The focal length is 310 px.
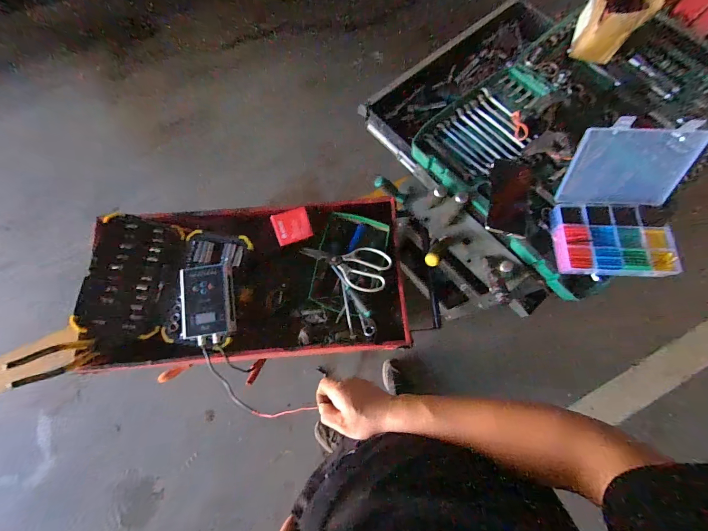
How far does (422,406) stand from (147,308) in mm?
613

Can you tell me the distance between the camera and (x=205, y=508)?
122.3cm

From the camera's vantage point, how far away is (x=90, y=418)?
131.7cm

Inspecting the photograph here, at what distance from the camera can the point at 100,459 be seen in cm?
127.4

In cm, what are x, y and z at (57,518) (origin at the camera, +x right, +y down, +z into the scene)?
(-117.7, 100.3, 121.3)

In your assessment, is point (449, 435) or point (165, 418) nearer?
point (449, 435)

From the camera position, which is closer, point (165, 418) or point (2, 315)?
point (165, 418)

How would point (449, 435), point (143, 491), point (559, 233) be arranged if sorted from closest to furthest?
1. point (449, 435)
2. point (559, 233)
3. point (143, 491)

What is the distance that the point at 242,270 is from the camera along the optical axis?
0.686 metres

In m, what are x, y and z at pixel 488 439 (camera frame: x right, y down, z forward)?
(0.153, 0.199, 0.349)

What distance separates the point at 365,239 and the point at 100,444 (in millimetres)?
1494

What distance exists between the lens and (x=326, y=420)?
44.3 centimetres

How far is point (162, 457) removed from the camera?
1.279 m

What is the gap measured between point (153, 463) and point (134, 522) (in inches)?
8.21

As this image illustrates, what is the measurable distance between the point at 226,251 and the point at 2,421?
4.779 ft

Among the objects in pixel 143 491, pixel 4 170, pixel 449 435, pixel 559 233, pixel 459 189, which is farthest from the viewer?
pixel 4 170

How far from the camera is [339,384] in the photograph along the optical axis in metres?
0.460

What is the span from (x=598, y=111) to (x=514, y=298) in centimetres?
52.2

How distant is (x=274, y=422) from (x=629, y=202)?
53.25 inches

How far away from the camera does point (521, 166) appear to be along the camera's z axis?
61.3 cm

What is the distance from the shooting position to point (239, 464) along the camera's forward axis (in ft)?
4.109

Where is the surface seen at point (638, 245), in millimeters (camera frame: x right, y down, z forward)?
(490, -35, 527)

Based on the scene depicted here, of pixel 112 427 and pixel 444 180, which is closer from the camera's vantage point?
pixel 444 180
